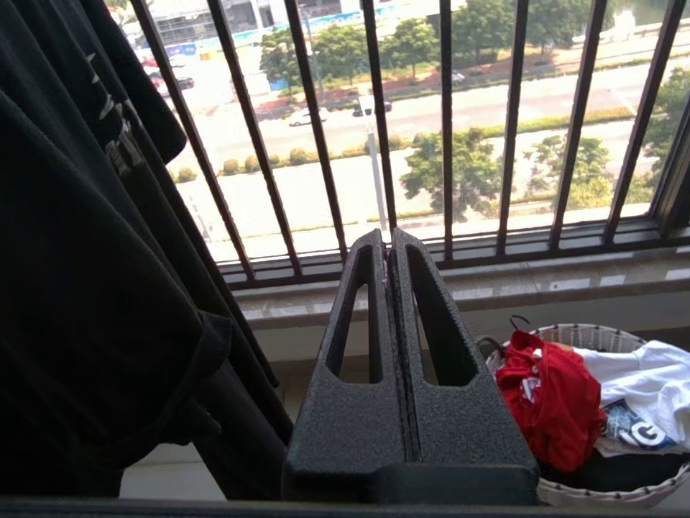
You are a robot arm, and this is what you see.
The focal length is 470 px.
Input: Where in the image do you see any garment, and how far from the camera (in mm)? Answer null if you can't see it.
Output: <550, 403>, 769 mm
Input: is there a laundry basket here
Output: yes
Input: what is distance of pixel <657, 108> to the camera
Output: 1053 mm
Input: How far from the camera would you say the white cloth is? Answer null if you can't see it.
Output: 840 mm
Input: From the camera, how far is the can at pixel <226, 90>? Answer null if you can't see it.
Output: null
Input: Depth estimate for pixel <601, 280>, please.
Output: 1165 mm
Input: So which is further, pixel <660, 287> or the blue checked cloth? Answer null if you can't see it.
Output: null
